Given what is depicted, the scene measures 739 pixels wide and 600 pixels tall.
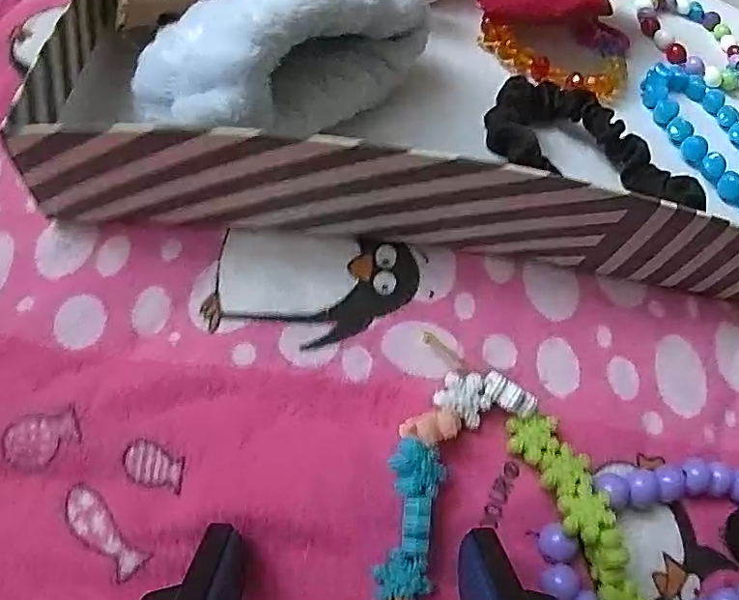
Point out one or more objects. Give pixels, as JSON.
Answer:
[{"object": "long multicoloured chenille bracelet", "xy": [412, 544]}]

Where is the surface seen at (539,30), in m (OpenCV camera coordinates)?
(0.066, -0.107, 0.210)

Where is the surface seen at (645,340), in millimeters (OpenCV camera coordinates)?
(77, 9, 153)

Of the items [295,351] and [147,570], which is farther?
[295,351]

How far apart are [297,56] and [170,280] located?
0.066m

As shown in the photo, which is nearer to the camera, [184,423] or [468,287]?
[184,423]

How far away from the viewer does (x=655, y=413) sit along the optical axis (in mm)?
142

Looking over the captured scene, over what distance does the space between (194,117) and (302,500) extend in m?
0.090

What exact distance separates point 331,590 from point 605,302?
0.342ft

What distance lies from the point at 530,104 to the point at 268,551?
0.146m

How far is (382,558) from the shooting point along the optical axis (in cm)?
11.6

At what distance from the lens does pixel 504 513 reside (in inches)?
4.90

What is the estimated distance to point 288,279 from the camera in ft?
0.478

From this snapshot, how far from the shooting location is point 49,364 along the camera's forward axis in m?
0.127

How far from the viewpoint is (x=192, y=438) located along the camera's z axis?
0.405ft

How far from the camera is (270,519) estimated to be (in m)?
0.117

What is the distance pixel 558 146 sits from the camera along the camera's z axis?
0.180 m

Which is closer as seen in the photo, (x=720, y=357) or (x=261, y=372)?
(x=261, y=372)
